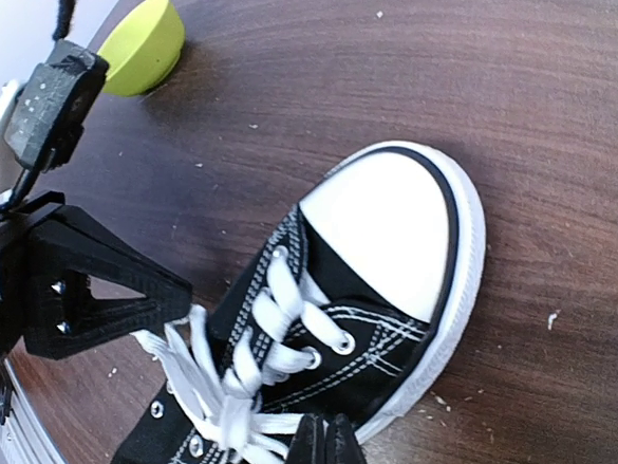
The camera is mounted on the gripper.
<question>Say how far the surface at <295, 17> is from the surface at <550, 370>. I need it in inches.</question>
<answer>Roughly 10.9 in.</answer>
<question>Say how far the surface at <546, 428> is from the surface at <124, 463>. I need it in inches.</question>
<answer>Roughly 8.0 in.</answer>
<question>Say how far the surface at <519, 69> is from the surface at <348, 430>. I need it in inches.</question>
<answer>Roughly 7.2 in.</answer>
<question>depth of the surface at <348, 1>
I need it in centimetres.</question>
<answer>Roughly 22.3 cm.</answer>
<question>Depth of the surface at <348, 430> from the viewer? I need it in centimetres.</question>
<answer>Roughly 7.9 cm.</answer>
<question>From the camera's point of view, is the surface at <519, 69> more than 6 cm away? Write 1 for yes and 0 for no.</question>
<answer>1</answer>
